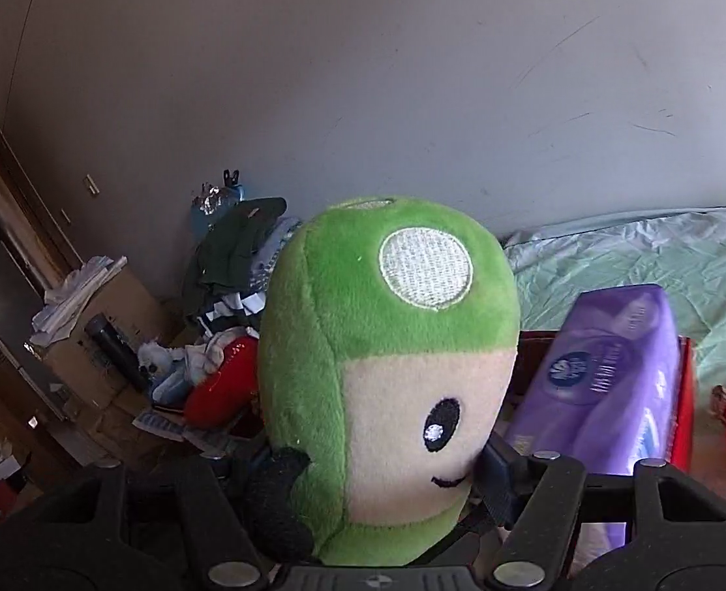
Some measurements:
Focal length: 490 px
depth from camera for point (408, 494)
In centimetres, please.
10.0 centimeters
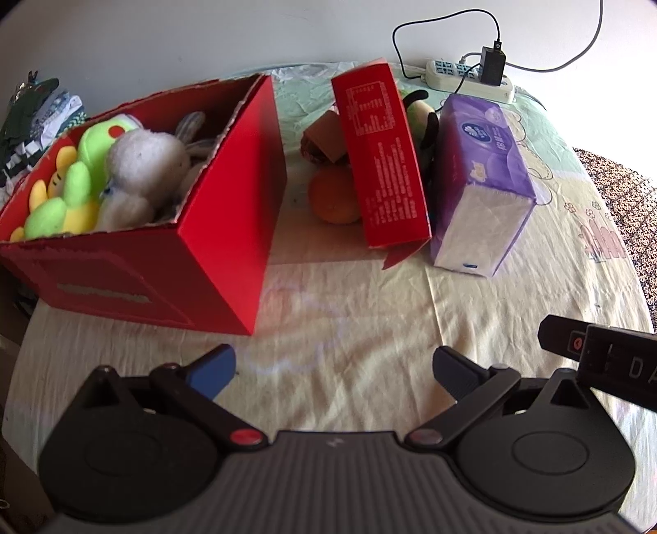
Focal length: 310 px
depth from camera for point (226, 213)
In centimetres, please.
17.0 centimeters
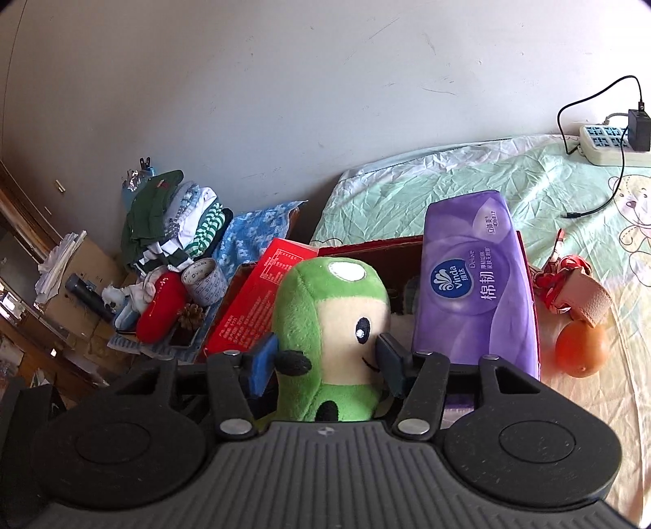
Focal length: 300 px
depth from camera for point (356, 353)
In centimetres, please.
11.9 centimeters
